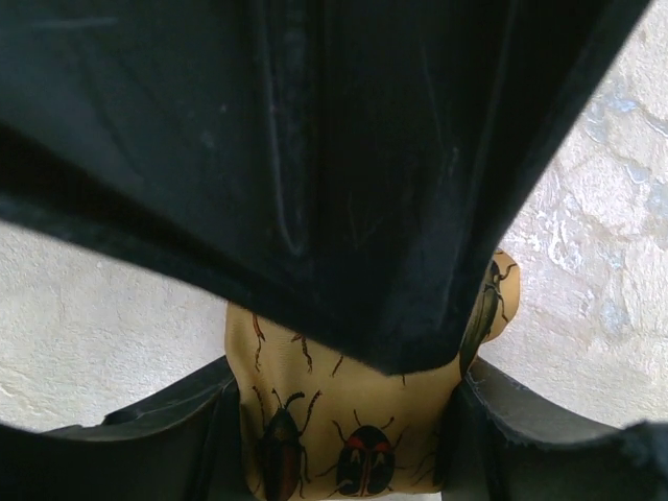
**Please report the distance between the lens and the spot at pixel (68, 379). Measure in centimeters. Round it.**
It's 16 centimeters away.

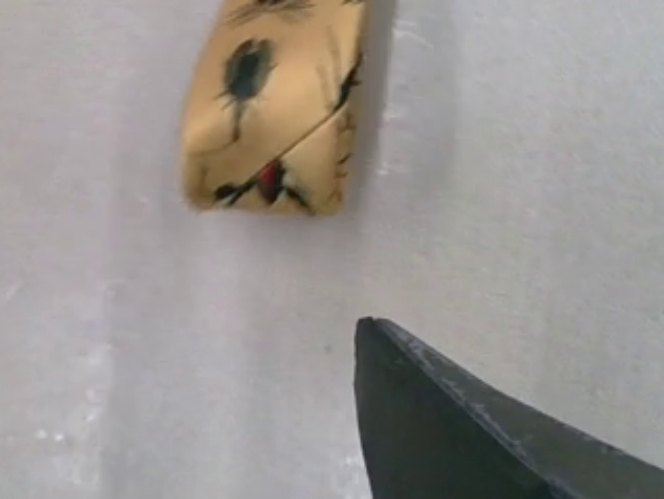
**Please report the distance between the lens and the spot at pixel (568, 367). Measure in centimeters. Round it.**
It's 23 centimeters away.

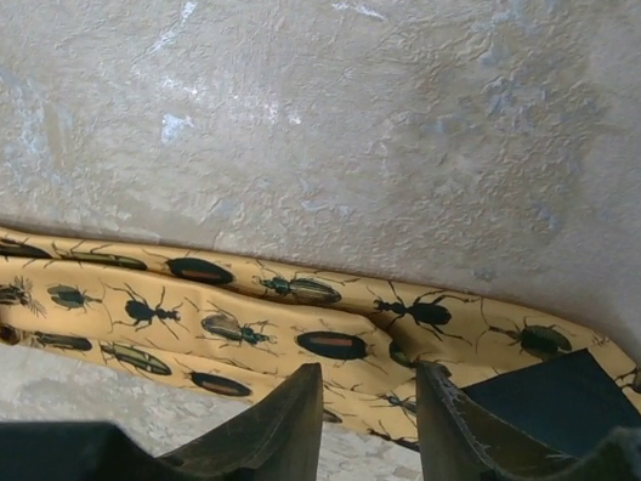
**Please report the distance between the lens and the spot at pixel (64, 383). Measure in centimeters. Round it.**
It's 26 centimeters away.

